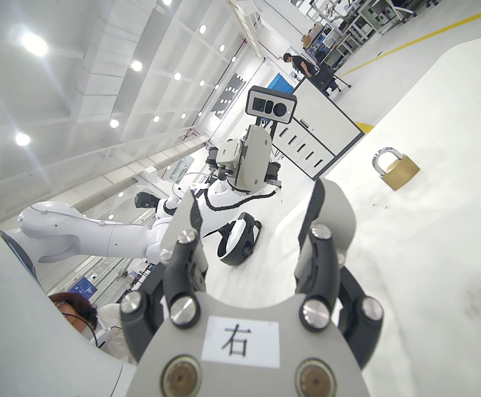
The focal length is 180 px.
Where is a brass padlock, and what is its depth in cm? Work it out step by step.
Location: (398, 171)
Edges: (381, 178), (405, 154)
Apparent size = √((405 - 381)² + (178 - 154)²) = 34 px
Real size ≈ 4.4 cm
Distance = focal length × real size / apparent size = 180 × 4.4 / 34 = 23.3 cm
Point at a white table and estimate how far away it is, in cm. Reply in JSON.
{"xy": [413, 255], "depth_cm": 18.4}
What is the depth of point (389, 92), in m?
2.019
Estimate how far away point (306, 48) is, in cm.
450.5
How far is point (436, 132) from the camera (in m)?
0.248
